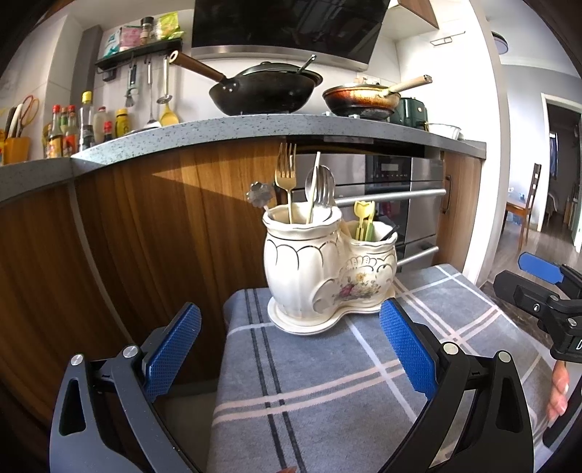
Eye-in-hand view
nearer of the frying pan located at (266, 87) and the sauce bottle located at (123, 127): The frying pan.
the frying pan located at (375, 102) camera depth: 0.647 m.
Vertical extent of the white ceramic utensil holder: 0.150 m.
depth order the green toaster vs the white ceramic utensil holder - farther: The green toaster.
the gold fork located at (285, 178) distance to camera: 0.273 m.
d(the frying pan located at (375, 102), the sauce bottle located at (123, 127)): 0.968 m.
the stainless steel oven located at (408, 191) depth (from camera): 0.553 m.
